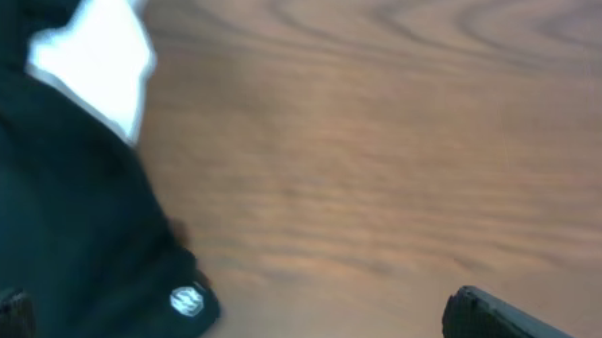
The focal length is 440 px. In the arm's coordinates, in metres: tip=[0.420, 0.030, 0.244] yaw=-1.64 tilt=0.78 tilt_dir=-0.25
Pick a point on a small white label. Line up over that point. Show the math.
Small white label: at (186, 298)
Where the gripper would land: (183, 299)
Error right in the picture ≈ 0.002 m
Error up in the picture ≈ 0.001 m
Picture right, in the arm's axes = (cos(yaw), sin(yaw)) = (cos(-1.64), sin(-1.64)) = (-0.069, -0.998)
Picture up, in the arm's axes = (-sin(yaw), cos(yaw)) = (0.998, -0.069)
Move = error right × picture right + error up × picture up = 0.002 × (-0.069, -0.998) + 0.001 × (0.998, -0.069) = (0.001, -0.002) m
Goal = tip + move = (0.420, 0.030) + (0.001, -0.002) = (0.421, 0.028) m
Distance to move = √(0.001² + (-0.002)²) = 0.002 m
Lined up before the move (within 0.02 m)? 0.002 < 0.02, so yes
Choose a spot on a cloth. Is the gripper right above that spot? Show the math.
Cloth: at (101, 41)
Where the gripper would land: (183, 299)
Error right in the picture ≈ -0.074 m
Error up in the picture ≈ 0.192 m
Picture right, in the arm's axes = (cos(yaw), sin(yaw)) = (cos(-1.64), sin(-1.64)) = (-0.069, -0.998)
Picture up, in the arm's axes = (-sin(yaw), cos(yaw)) = (0.998, -0.069)
Move = error right × picture right + error up × picture up = -0.074 × (-0.069, -0.998) + 0.192 × (0.998, -0.069) = (0.197, 0.061) m
Goal = tip + move = (0.420, 0.030) + (0.197, 0.061) = (0.617, 0.091) m
Distance to move = √(0.197² + 0.061²) = 0.206 m
Lined up (within 0.02 m)? 0.206 ≥ 0.02, so no
